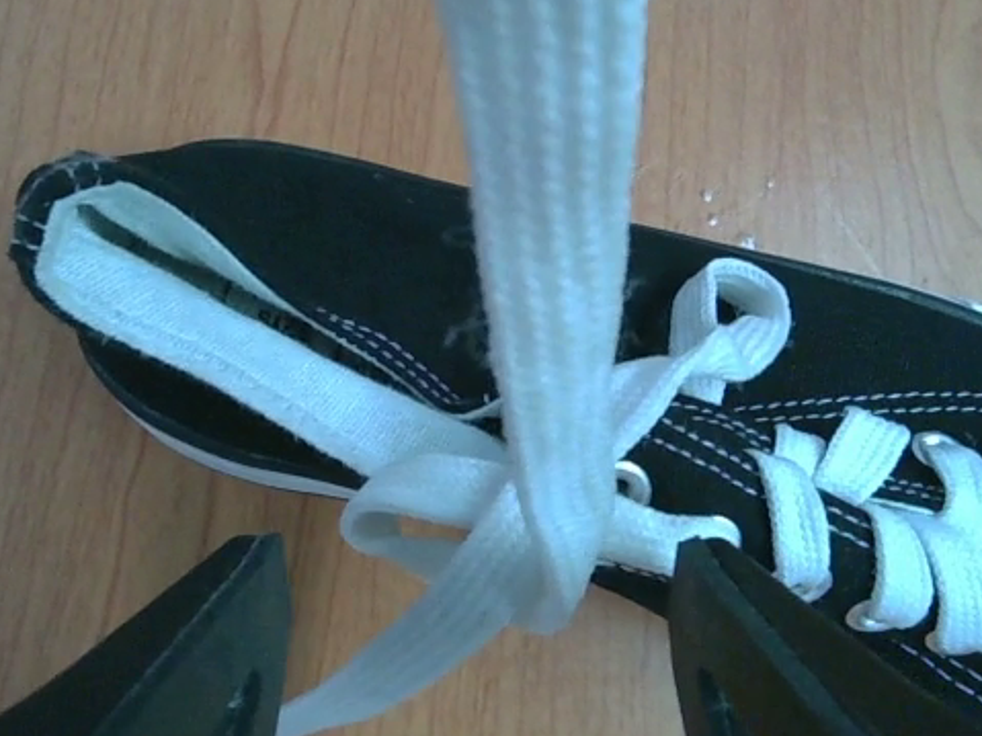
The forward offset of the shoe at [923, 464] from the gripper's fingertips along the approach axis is 4.3 cm.
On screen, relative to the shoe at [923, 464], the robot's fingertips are lower.
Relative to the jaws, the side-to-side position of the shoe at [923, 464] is 7.8 cm to the right.
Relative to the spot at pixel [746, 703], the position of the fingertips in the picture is higher.
